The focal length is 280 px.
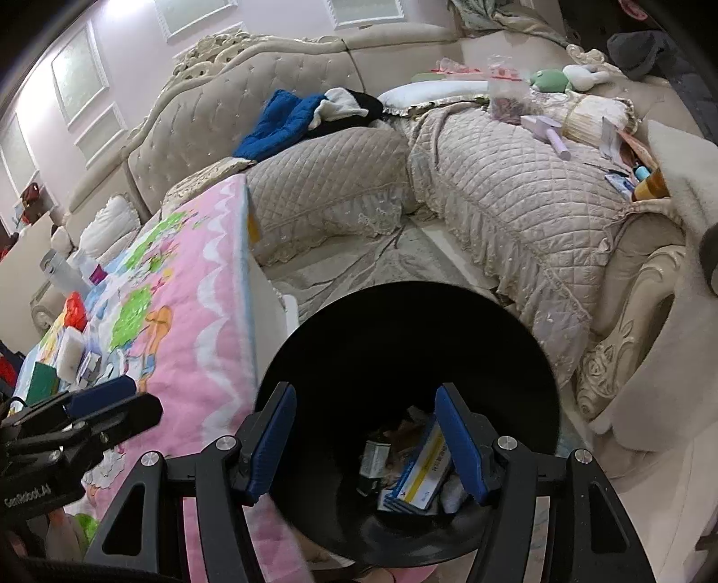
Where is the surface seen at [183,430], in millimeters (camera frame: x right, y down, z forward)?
(-110, 69, 135)

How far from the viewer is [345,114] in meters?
0.945

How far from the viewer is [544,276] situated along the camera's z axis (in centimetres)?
46.7

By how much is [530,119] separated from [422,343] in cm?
85.8

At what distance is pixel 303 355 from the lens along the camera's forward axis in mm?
212

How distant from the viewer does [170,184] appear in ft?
3.933

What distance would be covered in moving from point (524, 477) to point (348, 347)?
186 millimetres

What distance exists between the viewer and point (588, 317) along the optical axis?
1.261 ft

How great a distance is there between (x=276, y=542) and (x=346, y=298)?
0.585 ft

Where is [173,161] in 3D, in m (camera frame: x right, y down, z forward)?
(-1.071, -0.892, 1.115)

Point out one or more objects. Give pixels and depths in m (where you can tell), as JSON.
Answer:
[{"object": "beige quilted sofa", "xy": [494, 188], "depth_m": 0.562}, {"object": "plush toy", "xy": [551, 79]}, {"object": "dark green packet", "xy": [374, 457]}, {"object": "black round bin", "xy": [404, 323], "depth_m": 0.228}]

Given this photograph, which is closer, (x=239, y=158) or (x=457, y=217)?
(x=457, y=217)

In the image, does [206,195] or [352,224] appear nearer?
[206,195]

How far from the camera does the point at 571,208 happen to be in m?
0.377

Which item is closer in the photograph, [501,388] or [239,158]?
[501,388]

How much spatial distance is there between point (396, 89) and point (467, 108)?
448mm

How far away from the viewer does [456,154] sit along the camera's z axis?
0.692 m

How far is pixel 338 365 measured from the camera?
0.761 feet
